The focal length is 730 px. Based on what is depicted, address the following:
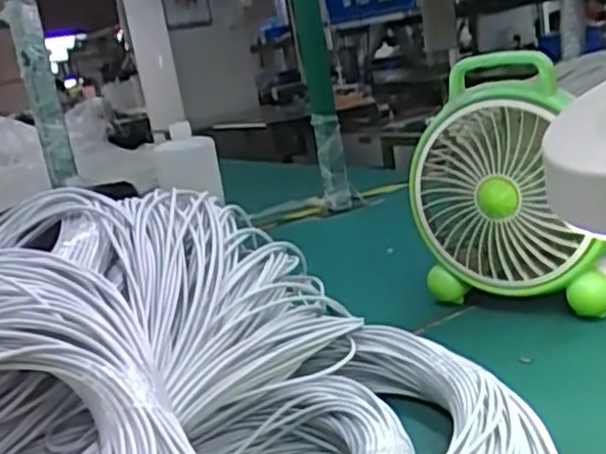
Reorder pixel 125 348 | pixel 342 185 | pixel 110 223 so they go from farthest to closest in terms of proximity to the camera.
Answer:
pixel 342 185 → pixel 110 223 → pixel 125 348

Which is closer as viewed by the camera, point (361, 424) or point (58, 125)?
point (361, 424)

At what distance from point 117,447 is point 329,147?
0.799 metres

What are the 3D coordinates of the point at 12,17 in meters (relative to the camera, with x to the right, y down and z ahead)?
(-0.389, -0.281, 0.983)

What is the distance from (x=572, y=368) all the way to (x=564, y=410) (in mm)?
53

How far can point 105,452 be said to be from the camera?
0.408 meters

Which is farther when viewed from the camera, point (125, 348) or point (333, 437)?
point (333, 437)

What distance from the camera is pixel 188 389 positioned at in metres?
0.481

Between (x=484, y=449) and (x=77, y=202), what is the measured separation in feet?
1.218

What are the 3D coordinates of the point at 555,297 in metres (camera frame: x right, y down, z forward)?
(0.249, 0.069, 0.710)

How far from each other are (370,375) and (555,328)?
0.207 m

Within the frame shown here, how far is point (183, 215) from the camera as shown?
0.603 meters

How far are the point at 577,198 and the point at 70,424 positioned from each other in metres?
0.365

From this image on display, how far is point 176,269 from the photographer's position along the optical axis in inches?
21.53

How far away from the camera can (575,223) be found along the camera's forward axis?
452 millimetres

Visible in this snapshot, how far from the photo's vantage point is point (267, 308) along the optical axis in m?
0.553

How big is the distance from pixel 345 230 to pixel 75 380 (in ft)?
2.591

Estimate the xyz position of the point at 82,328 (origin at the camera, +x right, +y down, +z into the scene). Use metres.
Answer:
(-0.134, 0.062, 0.445)

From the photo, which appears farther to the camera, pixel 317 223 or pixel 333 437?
pixel 317 223

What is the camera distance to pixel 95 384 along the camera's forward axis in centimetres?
42.1

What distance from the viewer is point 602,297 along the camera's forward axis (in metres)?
0.679

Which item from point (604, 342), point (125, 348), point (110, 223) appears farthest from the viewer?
point (604, 342)

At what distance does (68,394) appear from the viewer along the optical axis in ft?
1.585
